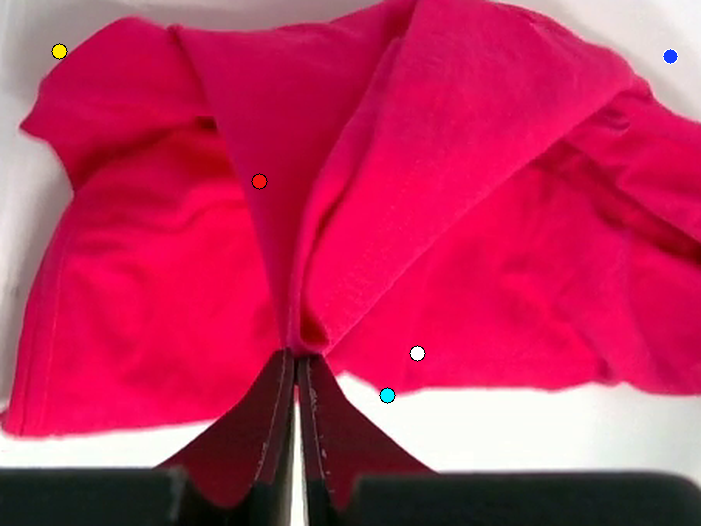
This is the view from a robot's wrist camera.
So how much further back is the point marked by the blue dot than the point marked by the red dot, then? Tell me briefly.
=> 19.2 centimeters, approximately.
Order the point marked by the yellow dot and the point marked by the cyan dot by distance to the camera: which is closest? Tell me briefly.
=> the point marked by the yellow dot
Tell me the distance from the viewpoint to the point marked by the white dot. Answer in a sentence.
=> That's 35.3 centimeters.
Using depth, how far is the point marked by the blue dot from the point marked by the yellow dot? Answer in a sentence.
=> My estimate is 33.3 centimeters.
